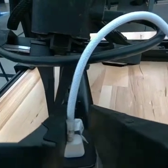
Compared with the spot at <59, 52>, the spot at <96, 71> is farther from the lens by 123 mm.
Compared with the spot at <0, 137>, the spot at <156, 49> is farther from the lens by 117 mm.
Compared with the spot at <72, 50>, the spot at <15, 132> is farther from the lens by 24 mm.
